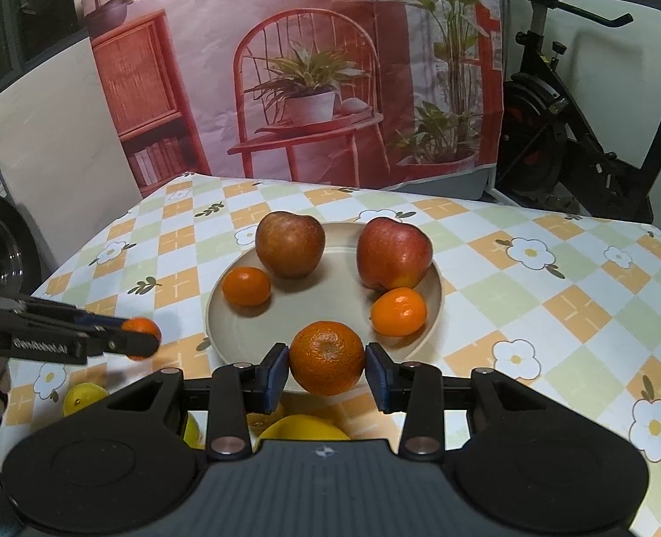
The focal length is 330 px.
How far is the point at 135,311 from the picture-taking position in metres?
0.314

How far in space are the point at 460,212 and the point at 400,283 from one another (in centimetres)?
19.2

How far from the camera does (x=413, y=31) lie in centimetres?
76.9

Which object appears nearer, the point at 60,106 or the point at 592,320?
the point at 592,320

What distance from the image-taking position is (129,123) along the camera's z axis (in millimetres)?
673

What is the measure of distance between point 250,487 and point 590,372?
259 mm

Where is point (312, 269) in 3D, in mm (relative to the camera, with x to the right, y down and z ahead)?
(-16, 1, 301)

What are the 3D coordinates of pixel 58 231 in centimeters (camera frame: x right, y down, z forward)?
(-108.9, -14.9, 99.3)

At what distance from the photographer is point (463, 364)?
221 mm

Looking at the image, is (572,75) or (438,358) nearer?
(438,358)

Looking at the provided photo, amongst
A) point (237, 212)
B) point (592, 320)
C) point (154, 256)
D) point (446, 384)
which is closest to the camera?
point (446, 384)

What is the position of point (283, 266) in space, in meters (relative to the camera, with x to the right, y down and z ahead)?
(-0.040, -0.002, 0.286)

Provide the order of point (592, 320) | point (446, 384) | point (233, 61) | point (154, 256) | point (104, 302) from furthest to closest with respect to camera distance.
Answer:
1. point (233, 61)
2. point (154, 256)
3. point (104, 302)
4. point (592, 320)
5. point (446, 384)

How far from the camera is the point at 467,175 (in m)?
1.137

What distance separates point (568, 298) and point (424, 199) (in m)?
0.230

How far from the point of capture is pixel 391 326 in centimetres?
22.9

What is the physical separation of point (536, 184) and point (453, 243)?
1039 millimetres

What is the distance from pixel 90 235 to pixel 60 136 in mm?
422

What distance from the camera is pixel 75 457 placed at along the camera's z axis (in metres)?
0.040

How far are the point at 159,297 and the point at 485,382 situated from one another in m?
0.337

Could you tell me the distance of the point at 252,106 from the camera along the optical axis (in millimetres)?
778

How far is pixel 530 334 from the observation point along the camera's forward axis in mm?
228

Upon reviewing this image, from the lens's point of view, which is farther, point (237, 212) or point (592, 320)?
point (237, 212)
